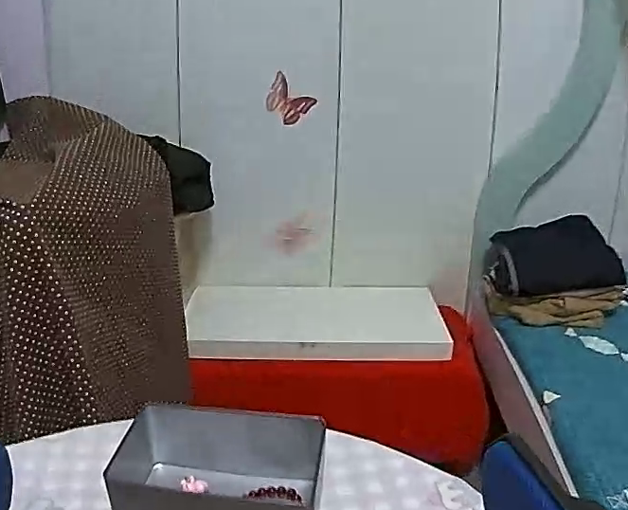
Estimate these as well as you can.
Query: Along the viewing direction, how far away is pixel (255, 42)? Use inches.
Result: I'd say 53.6 inches.
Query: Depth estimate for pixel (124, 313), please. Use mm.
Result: It's about 966 millimetres away.
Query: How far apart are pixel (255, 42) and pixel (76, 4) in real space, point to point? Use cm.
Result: roughly 47.3 centimetres
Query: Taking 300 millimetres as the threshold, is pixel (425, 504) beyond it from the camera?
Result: Yep
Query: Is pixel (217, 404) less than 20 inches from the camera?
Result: Nope
